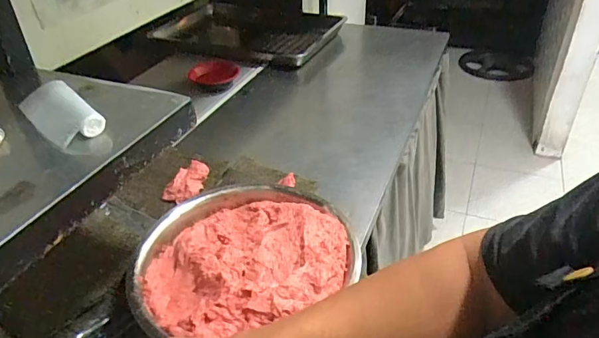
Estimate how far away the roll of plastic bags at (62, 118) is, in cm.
50.1
